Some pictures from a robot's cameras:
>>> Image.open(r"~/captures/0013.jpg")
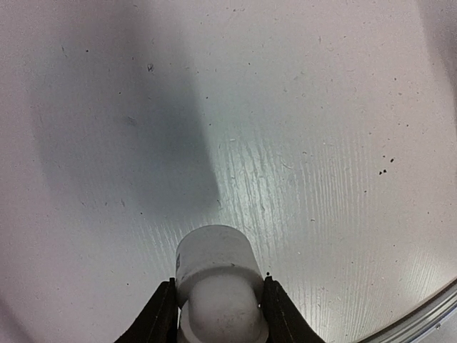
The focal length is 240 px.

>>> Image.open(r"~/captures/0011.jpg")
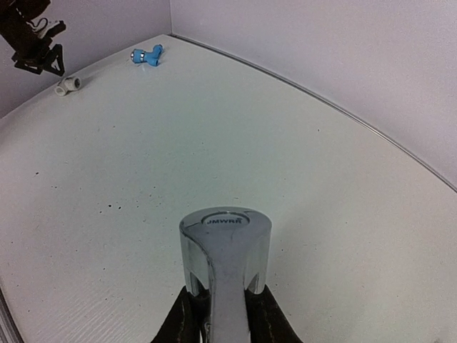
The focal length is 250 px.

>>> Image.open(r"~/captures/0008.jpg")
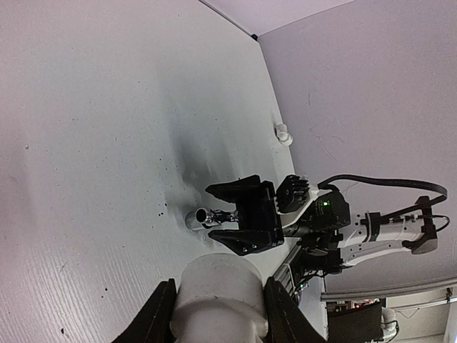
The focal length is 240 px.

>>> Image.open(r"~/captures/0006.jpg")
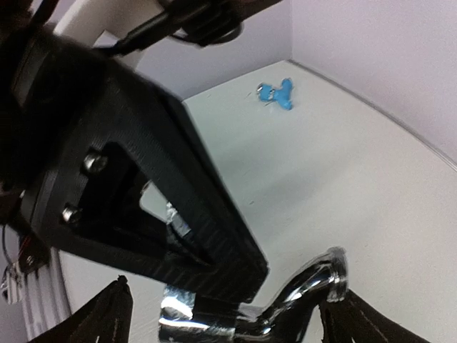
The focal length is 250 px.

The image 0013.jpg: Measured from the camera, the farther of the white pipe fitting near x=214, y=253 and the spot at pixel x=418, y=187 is the spot at pixel x=418, y=187.
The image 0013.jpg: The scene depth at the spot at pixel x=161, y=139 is 14.1 cm.
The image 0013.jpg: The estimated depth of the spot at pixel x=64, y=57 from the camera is 12.1 cm.
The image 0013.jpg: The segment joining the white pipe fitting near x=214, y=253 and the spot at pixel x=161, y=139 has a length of 8.0 cm.
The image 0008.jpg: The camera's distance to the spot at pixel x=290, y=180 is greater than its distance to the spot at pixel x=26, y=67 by 11.3 cm.
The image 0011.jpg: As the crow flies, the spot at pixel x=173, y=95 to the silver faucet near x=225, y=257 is 49.5 cm.
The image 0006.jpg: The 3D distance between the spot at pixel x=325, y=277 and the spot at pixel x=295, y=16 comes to 73.9 cm.
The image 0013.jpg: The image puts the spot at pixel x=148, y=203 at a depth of 14.9 cm.
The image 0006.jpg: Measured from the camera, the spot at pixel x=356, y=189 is 35.7 cm away.
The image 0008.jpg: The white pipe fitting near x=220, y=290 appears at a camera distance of 7.7 cm.
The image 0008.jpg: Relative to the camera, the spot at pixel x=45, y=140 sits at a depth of 19.5 cm.
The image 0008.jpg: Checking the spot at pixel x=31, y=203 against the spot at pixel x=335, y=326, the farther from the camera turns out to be the spot at pixel x=335, y=326.
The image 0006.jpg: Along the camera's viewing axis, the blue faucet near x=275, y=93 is 51.3 cm out.
